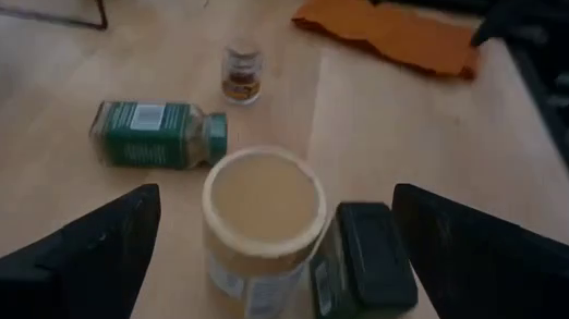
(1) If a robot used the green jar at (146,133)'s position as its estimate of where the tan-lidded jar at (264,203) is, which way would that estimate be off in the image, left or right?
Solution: left
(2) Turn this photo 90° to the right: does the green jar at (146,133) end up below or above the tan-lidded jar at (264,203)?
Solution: above
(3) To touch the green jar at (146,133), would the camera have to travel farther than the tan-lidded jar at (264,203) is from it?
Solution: yes
